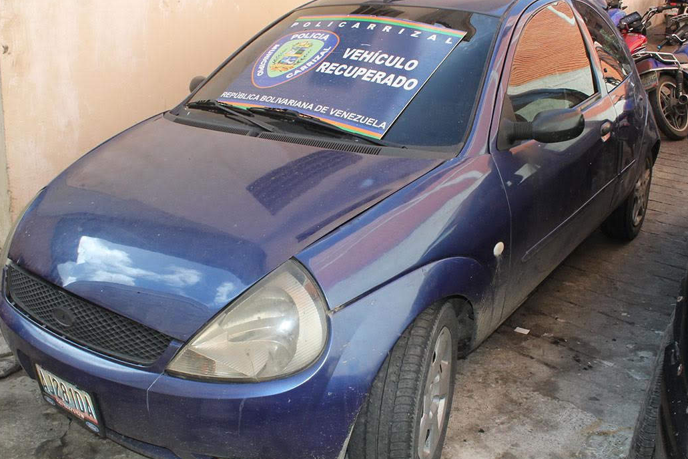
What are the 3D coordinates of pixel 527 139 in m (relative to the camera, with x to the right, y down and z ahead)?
(0.72, -0.35, 3.00)

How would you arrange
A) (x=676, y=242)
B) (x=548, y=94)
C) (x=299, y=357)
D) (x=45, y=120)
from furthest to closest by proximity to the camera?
(x=676, y=242)
(x=45, y=120)
(x=548, y=94)
(x=299, y=357)

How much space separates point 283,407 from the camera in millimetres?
2097

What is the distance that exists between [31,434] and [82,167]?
39.7 inches

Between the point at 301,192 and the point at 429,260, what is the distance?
0.48 m

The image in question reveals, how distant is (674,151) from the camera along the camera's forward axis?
23.7ft

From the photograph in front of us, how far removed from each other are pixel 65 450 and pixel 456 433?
1441 millimetres

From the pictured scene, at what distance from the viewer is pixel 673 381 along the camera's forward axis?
2.09 metres

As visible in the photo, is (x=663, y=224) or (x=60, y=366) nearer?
(x=60, y=366)

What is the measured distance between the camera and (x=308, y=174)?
2658mm

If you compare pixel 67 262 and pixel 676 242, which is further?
pixel 676 242

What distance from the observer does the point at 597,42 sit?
411cm

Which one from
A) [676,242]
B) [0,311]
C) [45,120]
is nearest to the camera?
[0,311]

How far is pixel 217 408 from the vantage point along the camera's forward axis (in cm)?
210

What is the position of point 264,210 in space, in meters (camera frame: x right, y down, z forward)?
(-0.25, -0.06, 2.43)

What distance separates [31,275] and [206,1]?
3.01m

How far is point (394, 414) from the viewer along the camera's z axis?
7.54 feet

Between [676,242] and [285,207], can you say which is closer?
[285,207]

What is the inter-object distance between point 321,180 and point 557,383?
4.91ft

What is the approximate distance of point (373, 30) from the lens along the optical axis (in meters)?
3.30

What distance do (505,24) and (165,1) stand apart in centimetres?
235

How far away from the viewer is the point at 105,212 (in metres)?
2.50

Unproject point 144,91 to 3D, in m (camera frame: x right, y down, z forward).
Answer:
(-1.23, -0.85, 4.72)
